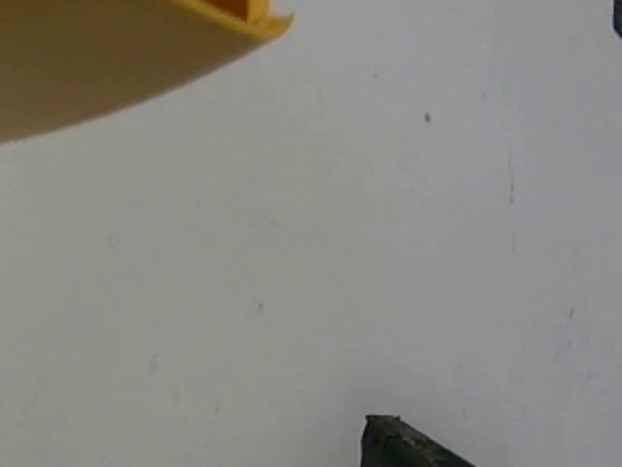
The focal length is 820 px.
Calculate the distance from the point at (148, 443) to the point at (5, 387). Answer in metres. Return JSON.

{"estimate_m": 0.07}

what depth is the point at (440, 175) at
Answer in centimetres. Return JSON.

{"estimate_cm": 52}

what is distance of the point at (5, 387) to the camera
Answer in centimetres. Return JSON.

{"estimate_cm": 27}

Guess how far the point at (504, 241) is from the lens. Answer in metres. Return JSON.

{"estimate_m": 0.58}

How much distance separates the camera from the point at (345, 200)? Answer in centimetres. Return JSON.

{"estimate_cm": 44}

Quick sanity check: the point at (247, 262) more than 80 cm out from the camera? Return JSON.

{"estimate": false}

